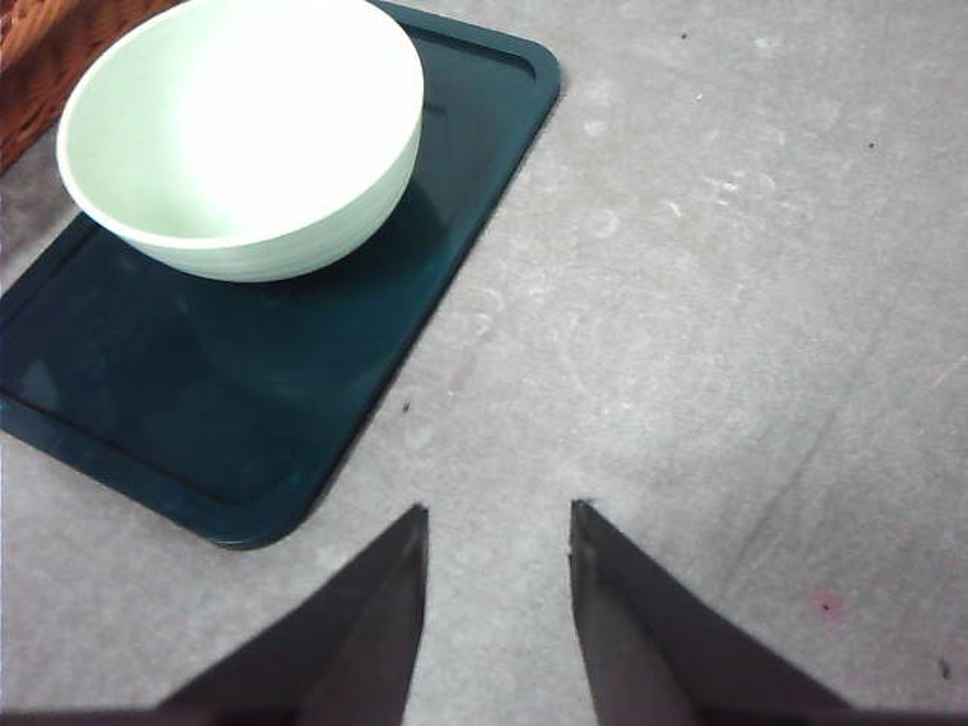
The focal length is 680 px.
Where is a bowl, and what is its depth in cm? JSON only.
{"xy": [239, 136], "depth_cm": 29.6}
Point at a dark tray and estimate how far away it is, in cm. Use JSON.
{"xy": [214, 400], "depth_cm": 26.0}
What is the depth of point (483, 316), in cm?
27.7
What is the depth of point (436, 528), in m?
0.238
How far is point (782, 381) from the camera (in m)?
0.258
